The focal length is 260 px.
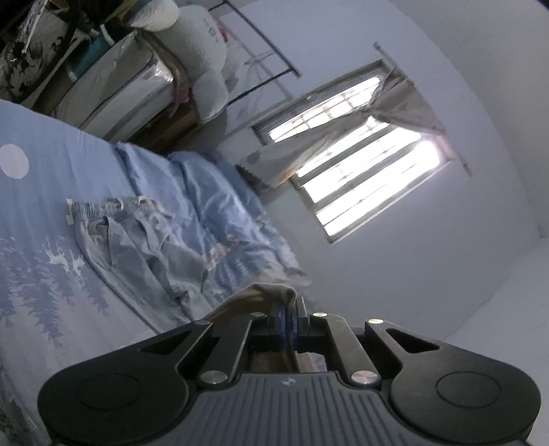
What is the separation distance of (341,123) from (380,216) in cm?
63.4

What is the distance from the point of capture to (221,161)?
4.516ft

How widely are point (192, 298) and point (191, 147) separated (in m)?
1.219

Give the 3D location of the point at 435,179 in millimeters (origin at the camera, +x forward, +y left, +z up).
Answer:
(1535, -1027, 421)

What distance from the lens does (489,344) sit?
1.202 meters

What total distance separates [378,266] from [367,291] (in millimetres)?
175

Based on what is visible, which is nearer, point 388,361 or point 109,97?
point 388,361

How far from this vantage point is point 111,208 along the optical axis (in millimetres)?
523

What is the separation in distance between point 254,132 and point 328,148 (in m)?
0.486

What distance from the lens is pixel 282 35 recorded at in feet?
4.851

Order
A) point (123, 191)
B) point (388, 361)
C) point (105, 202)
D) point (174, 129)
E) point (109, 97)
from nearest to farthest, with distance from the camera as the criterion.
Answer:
point (388, 361) → point (105, 202) → point (123, 191) → point (109, 97) → point (174, 129)

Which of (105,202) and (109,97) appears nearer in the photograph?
(105,202)

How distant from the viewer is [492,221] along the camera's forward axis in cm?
153.4

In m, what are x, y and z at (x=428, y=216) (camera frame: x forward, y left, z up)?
(1.552, -0.949, 0.163)

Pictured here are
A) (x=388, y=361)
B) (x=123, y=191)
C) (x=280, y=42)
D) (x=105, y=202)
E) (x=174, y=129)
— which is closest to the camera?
(x=388, y=361)

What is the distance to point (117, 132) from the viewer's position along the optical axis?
959 mm

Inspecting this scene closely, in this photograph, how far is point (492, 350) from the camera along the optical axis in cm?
113.7

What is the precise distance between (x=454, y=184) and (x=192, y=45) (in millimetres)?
1828

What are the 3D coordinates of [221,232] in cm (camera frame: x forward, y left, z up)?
(108.9, 28.6, 3.3)

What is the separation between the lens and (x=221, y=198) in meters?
1.155

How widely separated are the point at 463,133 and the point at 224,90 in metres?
1.701

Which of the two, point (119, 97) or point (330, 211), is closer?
point (119, 97)

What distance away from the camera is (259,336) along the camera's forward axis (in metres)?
0.092
